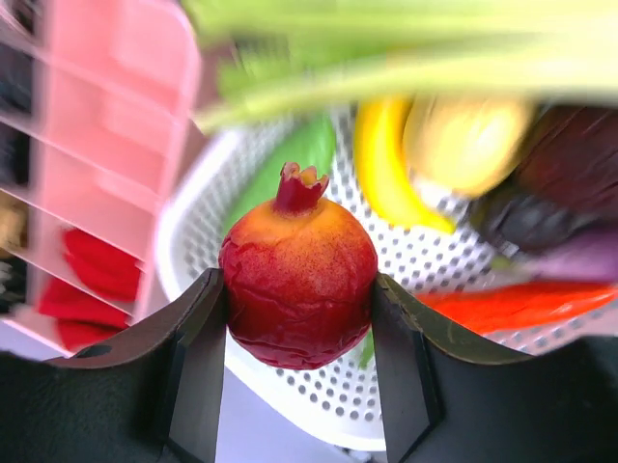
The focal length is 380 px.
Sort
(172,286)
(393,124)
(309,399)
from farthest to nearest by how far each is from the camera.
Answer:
(309,399) → (172,286) → (393,124)

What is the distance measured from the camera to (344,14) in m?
0.16

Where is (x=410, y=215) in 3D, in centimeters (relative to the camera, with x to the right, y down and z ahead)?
(7.1, -1.3, 26.8)

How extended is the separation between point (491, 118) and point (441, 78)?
0.05 m

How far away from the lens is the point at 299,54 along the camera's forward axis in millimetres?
184

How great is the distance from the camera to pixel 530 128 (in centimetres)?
19.5

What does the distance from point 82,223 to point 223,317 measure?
0.785 feet

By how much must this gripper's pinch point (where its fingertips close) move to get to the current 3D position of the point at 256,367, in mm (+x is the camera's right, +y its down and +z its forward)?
(-38, 85, 141)

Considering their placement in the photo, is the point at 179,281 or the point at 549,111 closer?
the point at 549,111

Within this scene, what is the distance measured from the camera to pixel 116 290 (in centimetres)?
31.9

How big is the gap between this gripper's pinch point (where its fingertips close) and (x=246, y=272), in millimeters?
29

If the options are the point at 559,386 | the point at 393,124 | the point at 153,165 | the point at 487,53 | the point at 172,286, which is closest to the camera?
the point at 559,386

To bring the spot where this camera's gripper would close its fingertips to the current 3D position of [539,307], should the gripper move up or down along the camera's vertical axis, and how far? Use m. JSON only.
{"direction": "down", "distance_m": 0.027}

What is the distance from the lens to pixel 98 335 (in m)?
0.32

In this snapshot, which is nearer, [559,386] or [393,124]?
[559,386]

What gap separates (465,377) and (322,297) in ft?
0.22

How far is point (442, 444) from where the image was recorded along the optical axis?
0.07m

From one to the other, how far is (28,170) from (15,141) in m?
0.03

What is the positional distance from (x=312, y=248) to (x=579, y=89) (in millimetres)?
126

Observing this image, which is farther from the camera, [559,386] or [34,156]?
[34,156]

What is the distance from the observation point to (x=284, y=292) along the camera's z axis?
124 millimetres

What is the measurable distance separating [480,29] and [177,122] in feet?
0.55

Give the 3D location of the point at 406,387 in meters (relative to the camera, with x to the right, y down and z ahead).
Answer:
(0.024, 0.039, 0.094)

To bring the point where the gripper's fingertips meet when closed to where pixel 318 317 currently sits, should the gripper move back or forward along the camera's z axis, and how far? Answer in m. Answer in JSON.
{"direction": "back", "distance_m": 0.024}

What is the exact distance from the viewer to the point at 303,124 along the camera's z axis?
10.22 inches

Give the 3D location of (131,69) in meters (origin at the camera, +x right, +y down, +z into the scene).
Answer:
(-0.149, -0.137, 0.315)

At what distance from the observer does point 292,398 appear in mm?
290
